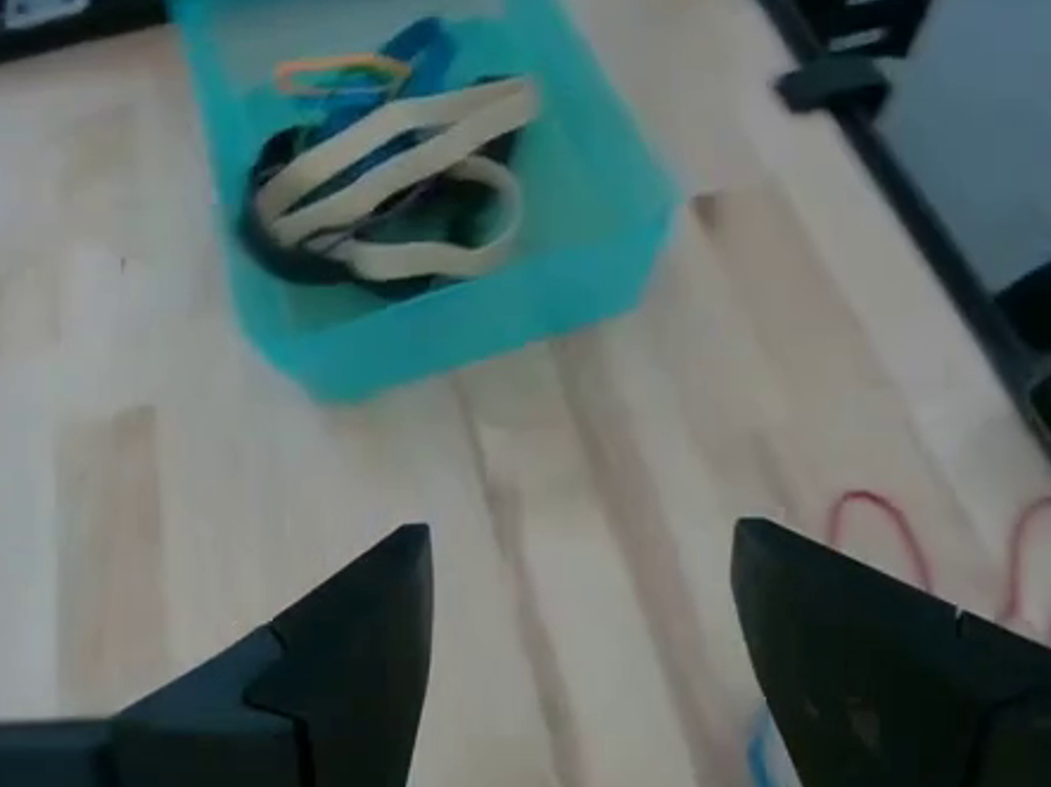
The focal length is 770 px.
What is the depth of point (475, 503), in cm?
32.7
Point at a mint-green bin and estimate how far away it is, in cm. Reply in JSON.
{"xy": [349, 342], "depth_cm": 31.0}
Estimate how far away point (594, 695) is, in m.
0.289
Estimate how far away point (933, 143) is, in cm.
141.0
